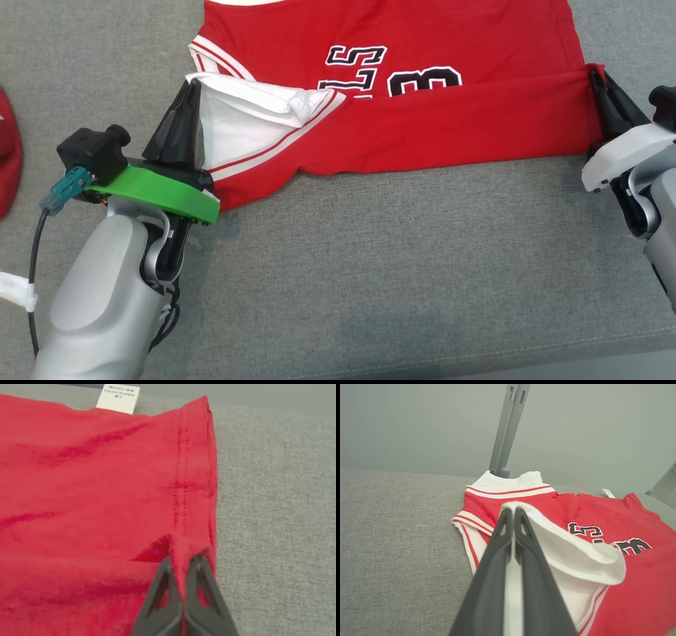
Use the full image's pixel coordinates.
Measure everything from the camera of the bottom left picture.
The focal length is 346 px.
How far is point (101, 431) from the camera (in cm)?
20.2
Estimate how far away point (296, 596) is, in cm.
14.8
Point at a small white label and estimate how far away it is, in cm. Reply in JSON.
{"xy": [117, 396], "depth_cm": 24.7}
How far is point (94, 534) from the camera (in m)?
0.149
